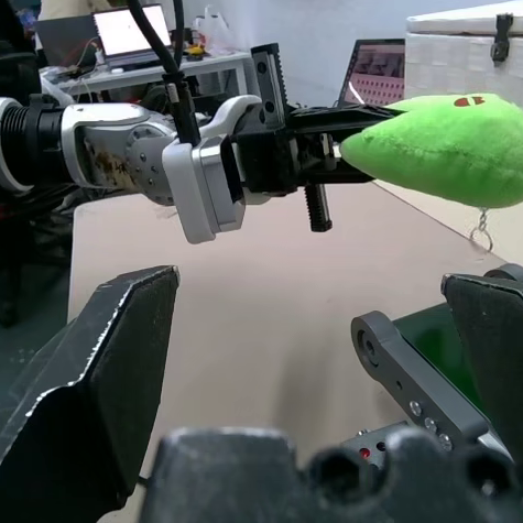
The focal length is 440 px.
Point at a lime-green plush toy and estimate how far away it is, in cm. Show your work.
Position in the image: (468, 149)
Edges: (436, 194), (464, 96)
Apparent size = √((464 − 436)² + (194 − 96)²) = 102 px
Physical size ≈ 4.0 cm
Distance from the camera = focal length × physical size / apparent size = 440 × 4.0 / 102 = 17.3 cm
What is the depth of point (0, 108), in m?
0.283
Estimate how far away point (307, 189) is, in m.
0.254
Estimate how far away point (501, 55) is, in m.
0.461
